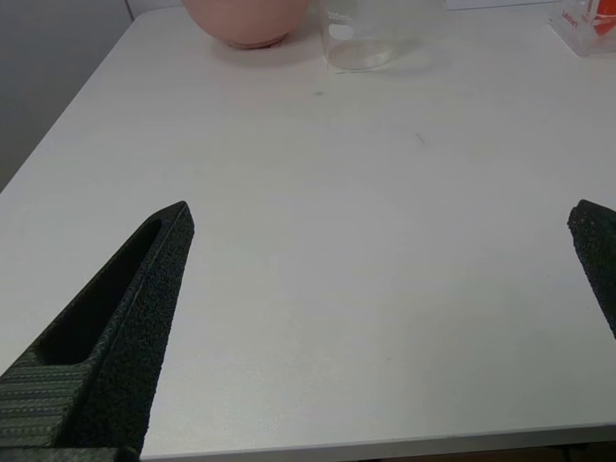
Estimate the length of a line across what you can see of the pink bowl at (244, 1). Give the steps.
Physical span ≈ 12.2 cm
Edges: (185, 7), (307, 7)
Span in the image = 307 - 185 = 122 px
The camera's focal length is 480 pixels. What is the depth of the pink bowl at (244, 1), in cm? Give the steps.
Depth = focal length × physical span / span in the image = 480 × 12.2 / 122 = 48.0 cm
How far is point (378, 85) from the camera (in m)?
0.423
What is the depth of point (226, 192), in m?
0.342
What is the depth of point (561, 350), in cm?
23.5
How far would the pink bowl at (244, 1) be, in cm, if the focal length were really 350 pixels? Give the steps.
Depth = focal length × physical span / span in the image = 350 × 12.2 / 122 = 35.0 cm
